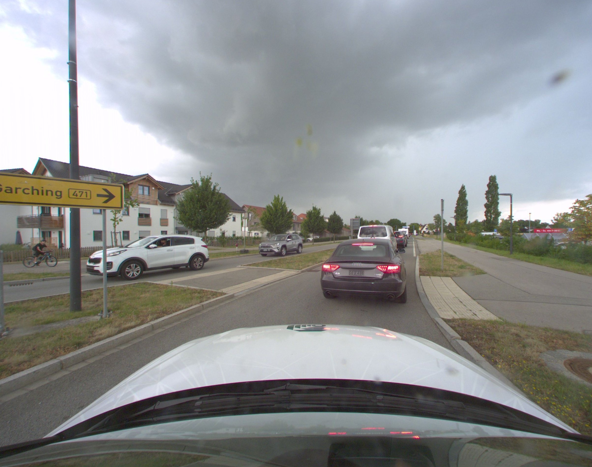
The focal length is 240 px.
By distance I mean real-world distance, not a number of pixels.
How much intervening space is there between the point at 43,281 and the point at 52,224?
22043mm

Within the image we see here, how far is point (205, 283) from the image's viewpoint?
296 inches

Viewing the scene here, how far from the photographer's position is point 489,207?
212 ft

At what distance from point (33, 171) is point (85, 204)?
3411 centimetres

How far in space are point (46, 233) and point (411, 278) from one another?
37773mm

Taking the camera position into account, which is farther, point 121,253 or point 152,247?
point 152,247

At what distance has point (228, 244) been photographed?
125 ft

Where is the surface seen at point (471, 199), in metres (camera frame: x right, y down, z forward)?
(49.32, -9.32, 65.55)

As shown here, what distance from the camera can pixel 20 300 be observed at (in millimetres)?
6161

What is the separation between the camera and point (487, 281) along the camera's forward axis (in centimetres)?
656

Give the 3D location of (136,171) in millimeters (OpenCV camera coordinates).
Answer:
(-2884, -1107, 4408)

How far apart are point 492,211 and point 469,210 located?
17.3 ft

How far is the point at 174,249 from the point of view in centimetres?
1006

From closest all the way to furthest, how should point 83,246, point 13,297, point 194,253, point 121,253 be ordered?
1. point 13,297
2. point 121,253
3. point 194,253
4. point 83,246

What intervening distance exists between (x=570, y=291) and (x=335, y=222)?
46836 mm

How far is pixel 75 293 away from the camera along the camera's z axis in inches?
250

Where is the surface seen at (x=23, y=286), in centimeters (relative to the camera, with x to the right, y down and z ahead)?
(-886, 172, 801)

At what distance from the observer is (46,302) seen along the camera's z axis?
554cm

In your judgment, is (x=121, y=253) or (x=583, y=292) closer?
(x=583, y=292)

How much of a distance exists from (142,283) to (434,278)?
9164 millimetres

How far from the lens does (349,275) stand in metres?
4.69

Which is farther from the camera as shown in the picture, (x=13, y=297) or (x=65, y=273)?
(x=65, y=273)

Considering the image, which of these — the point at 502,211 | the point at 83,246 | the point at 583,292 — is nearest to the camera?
the point at 583,292
